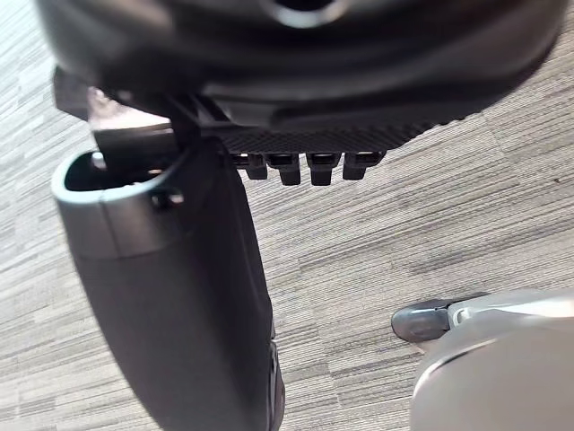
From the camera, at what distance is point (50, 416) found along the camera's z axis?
2.447 feet

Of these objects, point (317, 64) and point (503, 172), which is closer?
point (317, 64)

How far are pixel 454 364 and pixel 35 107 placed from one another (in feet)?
5.023

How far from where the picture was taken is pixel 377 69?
0.152 feet

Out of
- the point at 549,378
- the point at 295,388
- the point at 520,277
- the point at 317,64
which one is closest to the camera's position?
the point at 317,64

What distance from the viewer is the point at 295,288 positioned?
0.610m

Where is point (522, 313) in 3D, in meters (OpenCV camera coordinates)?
(0.191, 0.079, 0.225)

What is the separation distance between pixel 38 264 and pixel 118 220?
1168 millimetres

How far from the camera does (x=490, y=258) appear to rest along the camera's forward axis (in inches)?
20.05

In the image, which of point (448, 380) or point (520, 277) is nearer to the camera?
point (448, 380)

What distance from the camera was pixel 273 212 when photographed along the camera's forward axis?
2.150 feet

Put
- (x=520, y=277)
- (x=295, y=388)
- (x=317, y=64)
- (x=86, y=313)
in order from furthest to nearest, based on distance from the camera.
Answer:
(x=86, y=313) > (x=295, y=388) > (x=520, y=277) > (x=317, y=64)

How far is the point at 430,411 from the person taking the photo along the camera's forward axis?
194 mm

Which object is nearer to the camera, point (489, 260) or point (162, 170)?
point (162, 170)

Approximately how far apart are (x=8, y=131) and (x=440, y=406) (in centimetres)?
162.2

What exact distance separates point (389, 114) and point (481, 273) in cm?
57.6

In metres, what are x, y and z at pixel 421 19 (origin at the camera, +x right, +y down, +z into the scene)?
(0.019, -0.030, 0.041)

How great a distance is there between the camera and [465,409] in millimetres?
183

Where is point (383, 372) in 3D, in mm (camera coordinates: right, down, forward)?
(178, 304, 539)

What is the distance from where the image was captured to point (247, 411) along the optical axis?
64 millimetres

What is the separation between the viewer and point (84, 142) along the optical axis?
926mm

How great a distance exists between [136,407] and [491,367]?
818 millimetres

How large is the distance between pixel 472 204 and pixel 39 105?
1.507m
